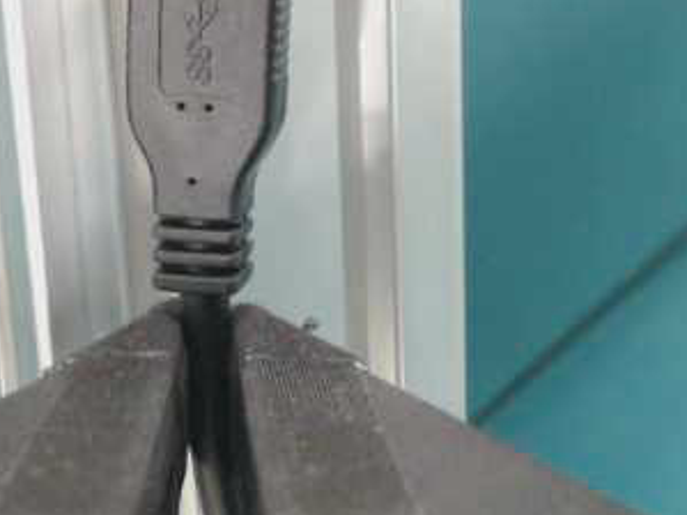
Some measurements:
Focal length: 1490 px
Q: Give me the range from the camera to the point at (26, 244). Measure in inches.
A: Depth: 6.7 in.
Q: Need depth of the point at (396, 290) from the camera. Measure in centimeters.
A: Its depth is about 19.6 cm.
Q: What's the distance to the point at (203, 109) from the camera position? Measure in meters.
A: It's 0.151 m away.
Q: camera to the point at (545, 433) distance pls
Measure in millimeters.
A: About 251 mm from the camera.
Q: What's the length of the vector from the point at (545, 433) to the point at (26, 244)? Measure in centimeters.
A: Around 11.1 cm, point to point.
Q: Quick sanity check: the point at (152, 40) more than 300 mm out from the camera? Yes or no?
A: no
